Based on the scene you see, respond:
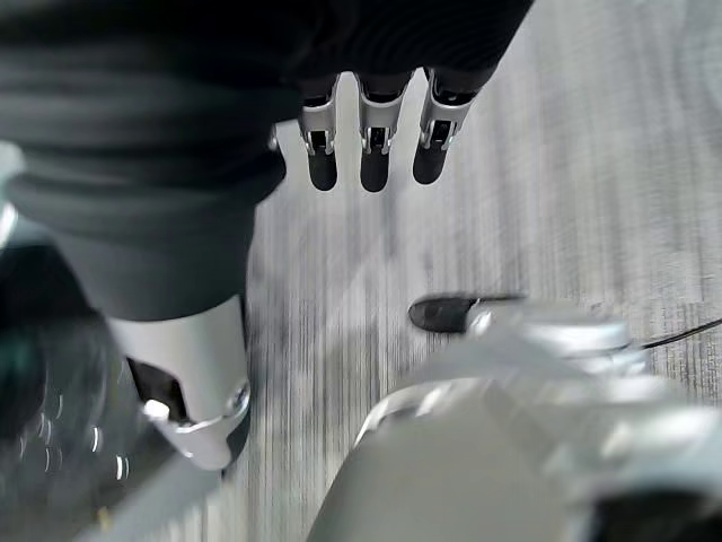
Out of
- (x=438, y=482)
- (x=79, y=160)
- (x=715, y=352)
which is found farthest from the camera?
(x=715, y=352)

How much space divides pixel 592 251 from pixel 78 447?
0.72m

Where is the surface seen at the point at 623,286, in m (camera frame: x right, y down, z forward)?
(0.395, -0.002, 0.504)

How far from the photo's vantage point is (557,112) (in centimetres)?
53.9

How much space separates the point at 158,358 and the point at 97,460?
1.604 feet

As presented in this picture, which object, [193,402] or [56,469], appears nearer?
[193,402]

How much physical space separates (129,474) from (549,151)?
28.86 inches

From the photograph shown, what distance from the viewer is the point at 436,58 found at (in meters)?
0.08

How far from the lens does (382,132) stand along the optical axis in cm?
16.2

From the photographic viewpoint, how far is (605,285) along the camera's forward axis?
51.0cm

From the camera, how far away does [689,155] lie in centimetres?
48.9

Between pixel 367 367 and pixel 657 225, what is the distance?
467 millimetres

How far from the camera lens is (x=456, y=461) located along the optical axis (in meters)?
0.18

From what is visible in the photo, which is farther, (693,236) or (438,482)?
(693,236)

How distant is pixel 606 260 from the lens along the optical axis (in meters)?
0.51

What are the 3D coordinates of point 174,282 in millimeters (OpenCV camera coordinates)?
(-27, -1, 58)

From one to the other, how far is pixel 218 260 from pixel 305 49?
39mm

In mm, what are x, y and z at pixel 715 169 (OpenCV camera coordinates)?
(509, -161, 478)

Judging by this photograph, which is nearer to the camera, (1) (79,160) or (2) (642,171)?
(1) (79,160)

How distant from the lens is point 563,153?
53.4 centimetres

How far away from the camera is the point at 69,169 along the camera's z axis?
0.04m

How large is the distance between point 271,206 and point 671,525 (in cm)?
65.4

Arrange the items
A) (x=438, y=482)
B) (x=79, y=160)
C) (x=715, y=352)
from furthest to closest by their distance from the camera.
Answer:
(x=715, y=352) → (x=438, y=482) → (x=79, y=160)
